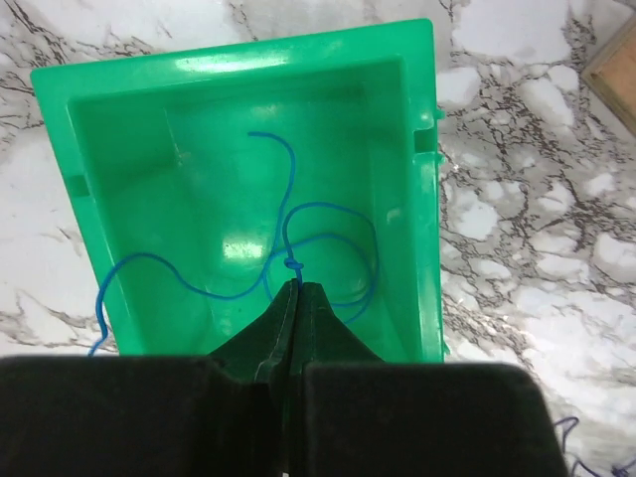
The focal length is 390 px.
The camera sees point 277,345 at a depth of 85 millimeters.
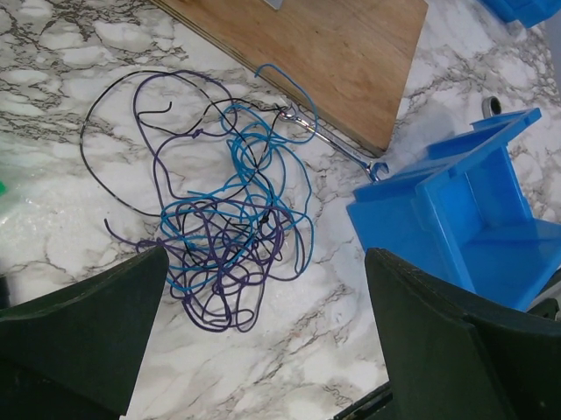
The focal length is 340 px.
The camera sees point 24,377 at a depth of 65 millimeters.
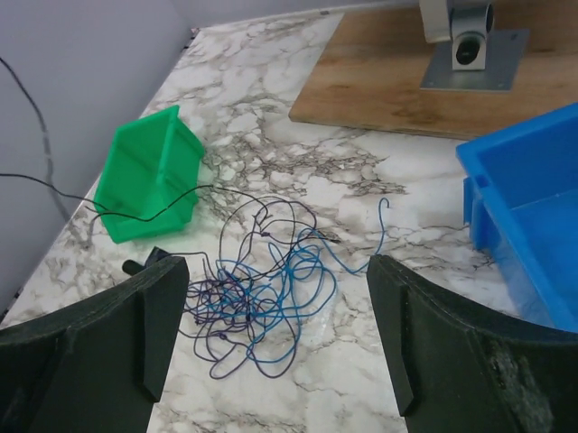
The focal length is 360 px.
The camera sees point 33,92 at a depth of 599 millimeters.
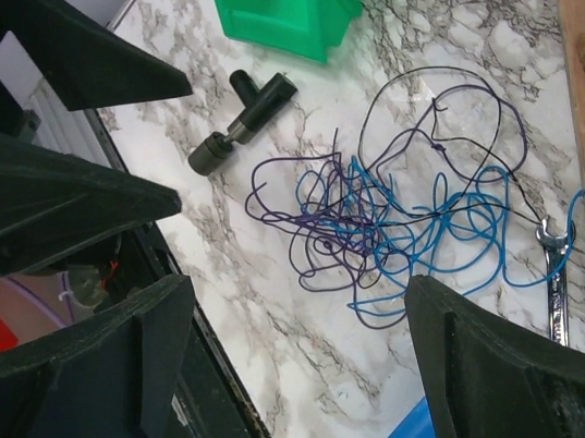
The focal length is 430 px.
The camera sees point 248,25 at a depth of 397 millimeters.
